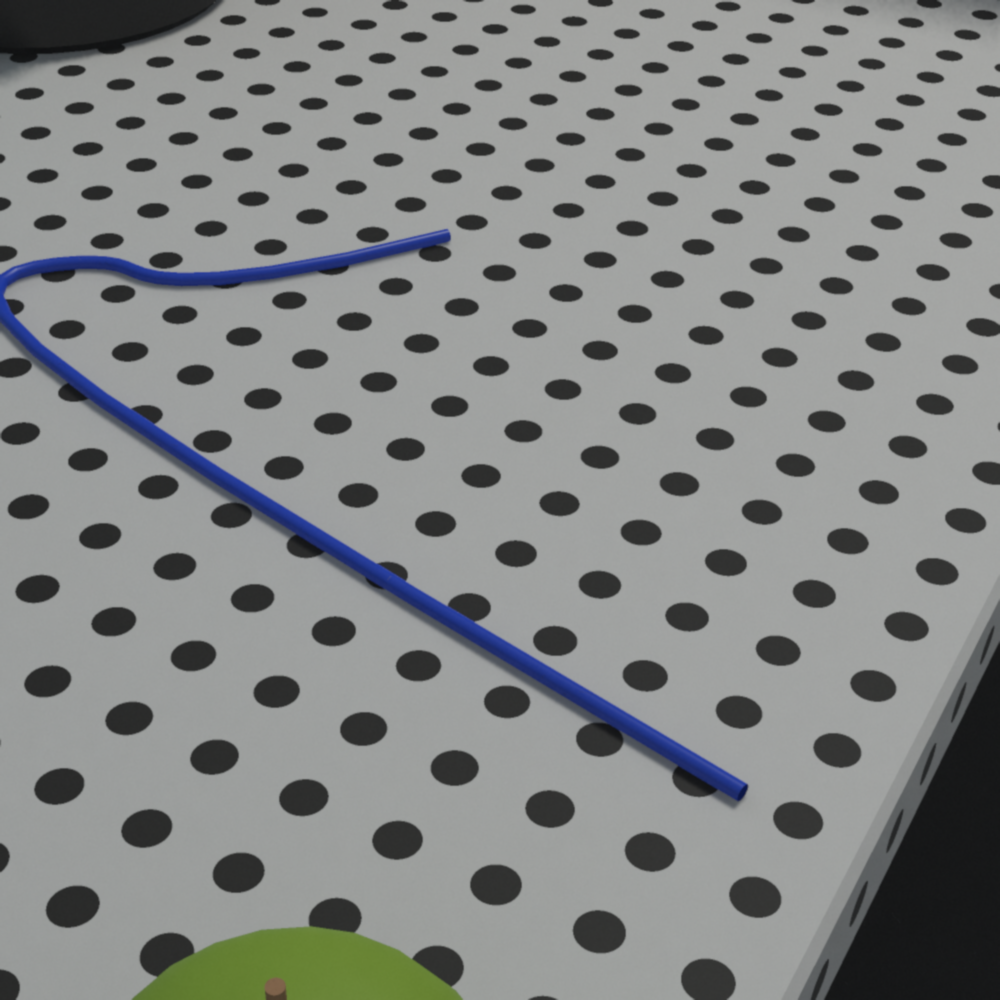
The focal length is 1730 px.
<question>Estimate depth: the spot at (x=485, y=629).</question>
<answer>~0.347 m</answer>
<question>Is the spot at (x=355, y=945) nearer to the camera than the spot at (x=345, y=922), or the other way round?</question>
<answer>the spot at (x=355, y=945)</answer>
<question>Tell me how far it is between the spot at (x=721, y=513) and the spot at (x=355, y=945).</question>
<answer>~0.179 m</answer>
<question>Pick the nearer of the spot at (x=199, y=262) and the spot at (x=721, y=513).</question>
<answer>the spot at (x=721, y=513)</answer>
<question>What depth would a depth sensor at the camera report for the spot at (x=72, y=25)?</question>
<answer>~0.562 m</answer>
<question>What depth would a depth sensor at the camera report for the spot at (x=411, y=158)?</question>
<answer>~0.515 m</answer>
